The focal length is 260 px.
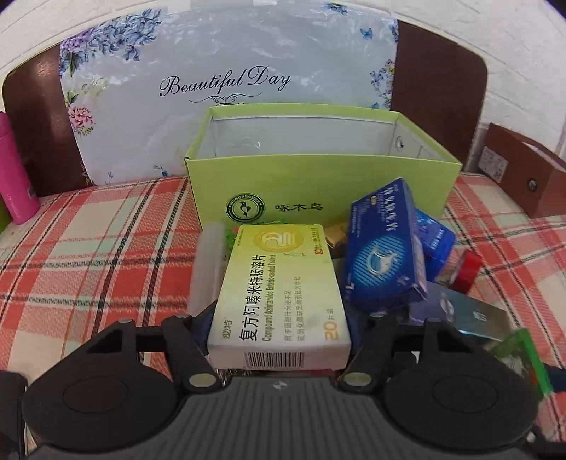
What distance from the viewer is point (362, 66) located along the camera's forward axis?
289mm

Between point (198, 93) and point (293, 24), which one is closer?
point (293, 24)

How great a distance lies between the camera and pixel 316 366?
0.10m

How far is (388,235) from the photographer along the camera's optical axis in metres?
0.16

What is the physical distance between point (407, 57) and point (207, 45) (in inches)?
10.85

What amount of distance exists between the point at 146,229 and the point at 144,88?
0.622 ft

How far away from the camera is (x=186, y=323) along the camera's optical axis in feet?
0.31

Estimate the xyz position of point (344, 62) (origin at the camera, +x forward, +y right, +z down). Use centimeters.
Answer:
(28.5, 8.6, -23.5)

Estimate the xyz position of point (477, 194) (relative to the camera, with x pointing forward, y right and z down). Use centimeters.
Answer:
(33.8, 32.6, -7.4)

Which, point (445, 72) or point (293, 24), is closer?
point (293, 24)

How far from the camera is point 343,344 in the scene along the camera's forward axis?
9.7 centimetres

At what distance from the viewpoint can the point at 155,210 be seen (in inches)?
11.27

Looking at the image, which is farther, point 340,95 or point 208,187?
point 340,95

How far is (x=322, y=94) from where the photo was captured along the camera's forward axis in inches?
12.38

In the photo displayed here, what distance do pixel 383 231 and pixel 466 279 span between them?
10.5 cm

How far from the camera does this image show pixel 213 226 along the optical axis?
0.25 m

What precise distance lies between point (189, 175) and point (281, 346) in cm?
16.5

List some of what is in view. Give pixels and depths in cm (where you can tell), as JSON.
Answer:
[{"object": "yellow-green medicine box", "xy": [279, 297]}, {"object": "pink bottle", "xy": [14, 177]}, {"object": "open green box", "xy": [318, 184], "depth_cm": 22.7}]
